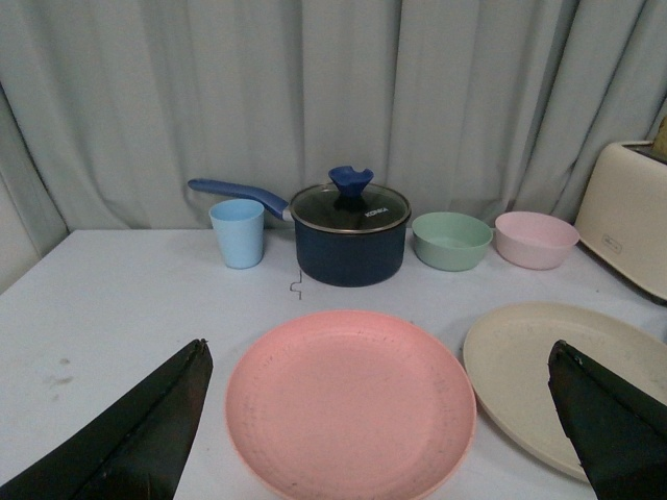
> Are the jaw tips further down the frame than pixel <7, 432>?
no
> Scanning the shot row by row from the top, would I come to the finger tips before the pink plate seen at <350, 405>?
yes
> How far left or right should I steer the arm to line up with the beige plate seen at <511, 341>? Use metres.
right by 0.194 metres
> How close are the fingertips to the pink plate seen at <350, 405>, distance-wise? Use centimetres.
roughly 32.5 centimetres
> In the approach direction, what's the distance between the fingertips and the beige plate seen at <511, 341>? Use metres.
roughly 0.281 metres
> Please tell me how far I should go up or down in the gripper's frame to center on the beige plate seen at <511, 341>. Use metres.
down by 0.249 metres
